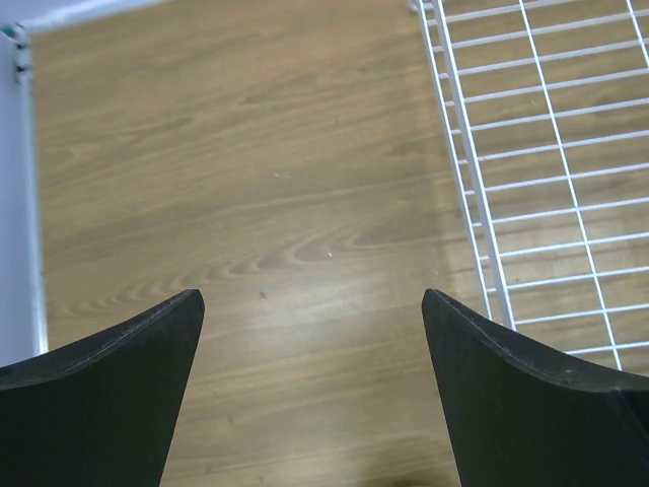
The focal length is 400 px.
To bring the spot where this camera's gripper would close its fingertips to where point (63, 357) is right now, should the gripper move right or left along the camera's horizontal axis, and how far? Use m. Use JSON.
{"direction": "left", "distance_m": 0.051}

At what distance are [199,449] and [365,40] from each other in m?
0.424

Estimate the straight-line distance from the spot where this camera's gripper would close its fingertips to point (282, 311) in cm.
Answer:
22.2

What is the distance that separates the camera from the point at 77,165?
1.359 feet

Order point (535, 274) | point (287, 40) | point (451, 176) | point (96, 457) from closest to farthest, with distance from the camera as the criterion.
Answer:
1. point (96, 457)
2. point (535, 274)
3. point (451, 176)
4. point (287, 40)

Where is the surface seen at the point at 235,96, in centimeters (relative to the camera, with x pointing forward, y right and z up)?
(40.7, -9.4, 15.6)

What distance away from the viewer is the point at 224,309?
1.216 feet

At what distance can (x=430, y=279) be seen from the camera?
35.5 cm

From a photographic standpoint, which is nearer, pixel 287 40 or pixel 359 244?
pixel 359 244

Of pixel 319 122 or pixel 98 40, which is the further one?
pixel 98 40

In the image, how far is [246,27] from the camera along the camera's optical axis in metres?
0.420

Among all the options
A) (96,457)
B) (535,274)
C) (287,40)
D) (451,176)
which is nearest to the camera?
(96,457)

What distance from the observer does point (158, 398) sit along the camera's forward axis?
0.369ft

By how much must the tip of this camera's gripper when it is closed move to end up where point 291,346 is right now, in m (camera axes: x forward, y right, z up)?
(0.209, -0.026, -0.070)

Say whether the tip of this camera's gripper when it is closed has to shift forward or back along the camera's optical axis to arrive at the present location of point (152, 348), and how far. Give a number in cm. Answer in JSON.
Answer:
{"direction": "back", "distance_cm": 4.0}

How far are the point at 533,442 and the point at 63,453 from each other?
86mm

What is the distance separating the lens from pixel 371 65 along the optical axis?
39.7 cm

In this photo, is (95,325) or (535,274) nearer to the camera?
(535,274)

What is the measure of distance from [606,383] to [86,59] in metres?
0.538

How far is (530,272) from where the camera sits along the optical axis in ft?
1.136

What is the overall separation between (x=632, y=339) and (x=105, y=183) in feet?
1.675

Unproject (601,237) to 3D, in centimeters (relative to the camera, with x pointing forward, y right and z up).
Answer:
(34.4, 24.1, 0.9)

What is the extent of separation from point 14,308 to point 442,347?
17.82 inches

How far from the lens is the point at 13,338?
39.5 cm

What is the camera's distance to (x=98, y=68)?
1.417ft

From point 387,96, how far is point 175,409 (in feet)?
1.142

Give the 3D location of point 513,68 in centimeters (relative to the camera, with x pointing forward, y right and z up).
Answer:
(38.0, 18.0, 17.4)
